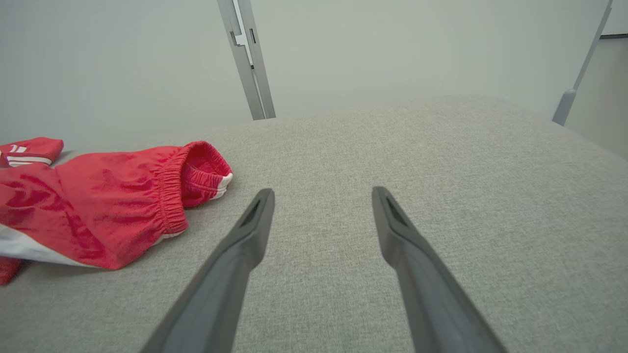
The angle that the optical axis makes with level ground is 39°.
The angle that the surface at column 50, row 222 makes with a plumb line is 58°.
